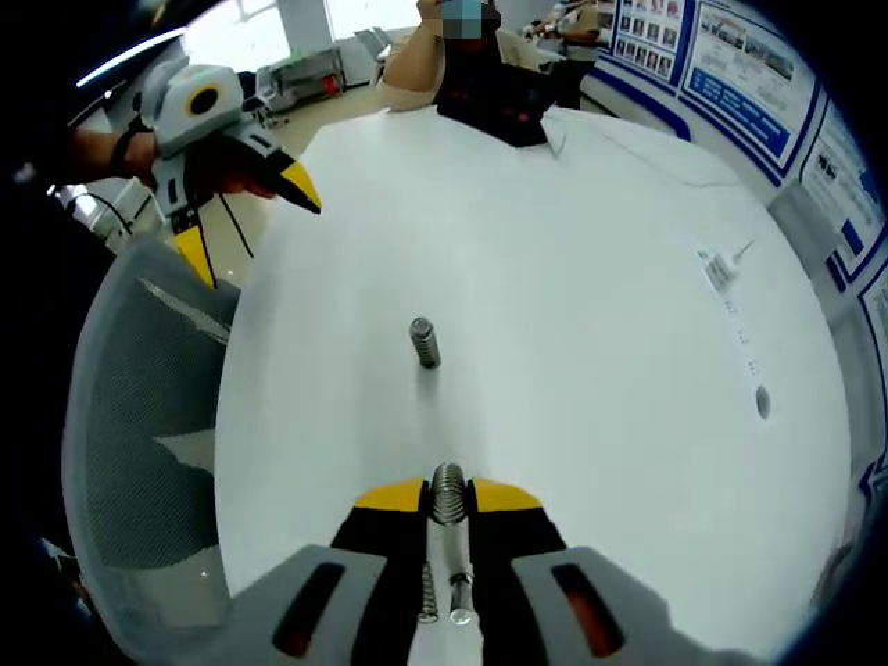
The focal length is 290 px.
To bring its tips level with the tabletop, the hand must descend 0.071 m.
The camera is 0.211 m above the tabletop.
